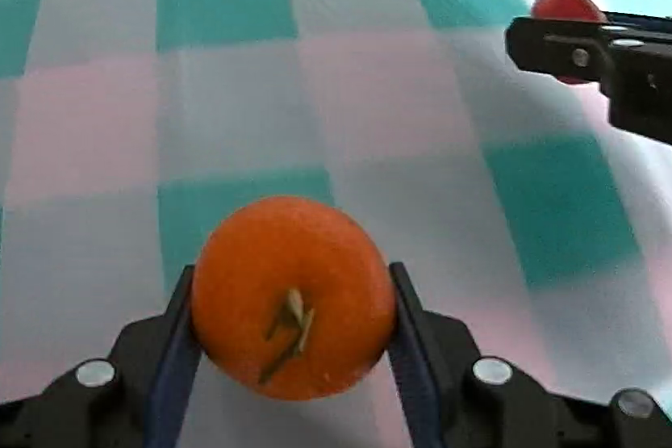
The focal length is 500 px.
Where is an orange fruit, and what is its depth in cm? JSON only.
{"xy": [291, 290], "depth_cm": 8.8}
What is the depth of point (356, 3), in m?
0.203
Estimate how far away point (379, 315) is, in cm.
9.2
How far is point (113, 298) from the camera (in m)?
0.139
